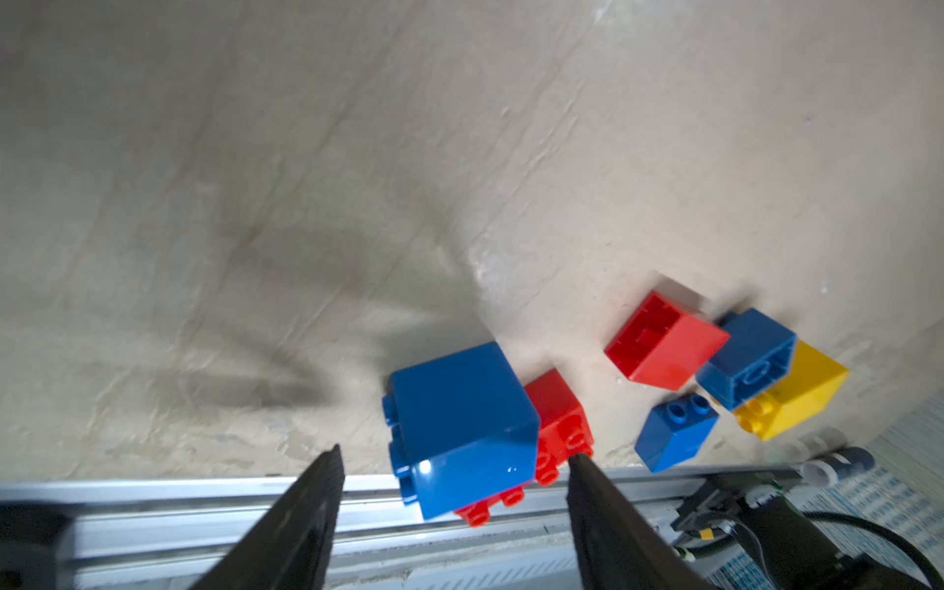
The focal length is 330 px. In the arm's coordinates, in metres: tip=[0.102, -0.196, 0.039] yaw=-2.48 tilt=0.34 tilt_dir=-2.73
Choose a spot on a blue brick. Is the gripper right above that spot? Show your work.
Blue brick: at (460, 424)
Spot straight below the gripper: (450, 474)
Error right in the picture ~ 0.006 m
Error up in the picture ~ 0.011 m
Picture right, in the arm's axes = (cos(yaw), sin(yaw)) = (cos(-2.48), sin(-2.48)) = (-0.789, -0.614)
Picture up, in the arm's axes = (-sin(yaw), cos(yaw)) = (0.614, -0.789)
Move = error right * picture right + error up * picture up = 0.006 * (-0.789, -0.614) + 0.011 * (0.614, -0.789) = (0.002, -0.012) m
New position = tip + move = (0.102, -0.196) + (0.002, -0.012) = (0.104, -0.208) m
Length of the move = sqrt(0.002**2 + (-0.012)**2) = 0.012 m
Lined up (within 0.02 m)? 0.012 < 0.02, so yes
